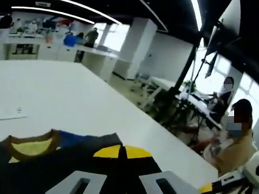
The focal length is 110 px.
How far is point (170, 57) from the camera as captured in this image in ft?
13.308

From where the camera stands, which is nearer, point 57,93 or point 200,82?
point 57,93

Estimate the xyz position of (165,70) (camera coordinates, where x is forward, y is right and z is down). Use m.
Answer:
(4.181, 1.443, -1.049)

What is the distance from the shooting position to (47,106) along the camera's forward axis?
0.893 ft

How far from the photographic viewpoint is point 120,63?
3984 millimetres

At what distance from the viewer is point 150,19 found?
3.575m

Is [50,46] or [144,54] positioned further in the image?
[144,54]

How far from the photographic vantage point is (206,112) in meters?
0.446

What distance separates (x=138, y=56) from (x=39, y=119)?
162.75 inches

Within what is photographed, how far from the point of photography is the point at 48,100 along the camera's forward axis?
0.970 feet

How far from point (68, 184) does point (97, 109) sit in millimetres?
347

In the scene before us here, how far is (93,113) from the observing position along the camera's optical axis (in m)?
0.348

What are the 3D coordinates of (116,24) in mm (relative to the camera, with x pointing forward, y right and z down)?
(4725, -621, -3701)

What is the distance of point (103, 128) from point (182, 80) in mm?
506

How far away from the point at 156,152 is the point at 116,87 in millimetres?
2815

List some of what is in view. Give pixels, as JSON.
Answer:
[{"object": "brown collar", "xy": [29, 144]}]

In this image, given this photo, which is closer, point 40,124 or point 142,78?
point 40,124

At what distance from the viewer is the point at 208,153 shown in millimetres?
557
